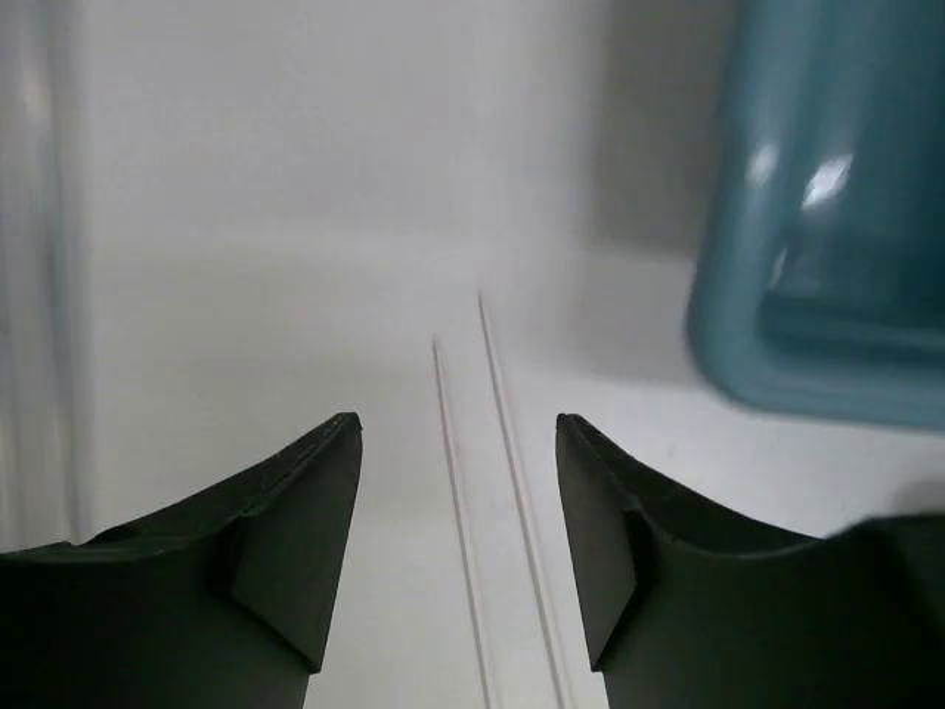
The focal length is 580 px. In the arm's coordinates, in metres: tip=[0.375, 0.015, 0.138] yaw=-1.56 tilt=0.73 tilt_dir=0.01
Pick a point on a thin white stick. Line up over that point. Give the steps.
Thin white stick: pixel (467, 550)
Going straight down, the gripper lands at: (465, 355)
Error right in the picture ≈ 0.000 m
Error up in the picture ≈ -0.100 m
Picture right, in the arm's axes = (cos(yaw), sin(yaw)) = (cos(-1.56), sin(-1.56)) = (0.011, -1.000)
Picture up, in the arm's axes = (-sin(yaw), cos(yaw)) = (1.000, 0.011)
Move = error right × picture right + error up × picture up = 0.000 × (0.011, -1.000) + (-0.100) × (1.000, 0.011) = (-0.100, -0.001) m
Goal = tip + move = (0.375, 0.015) + (-0.100, -0.001) = (0.275, 0.014) m
Distance to move = √((-0.100)² + (-0.001)²) = 0.100 m
Lined up already (within 0.02 m)? 0.100 ≥ 0.02, so no
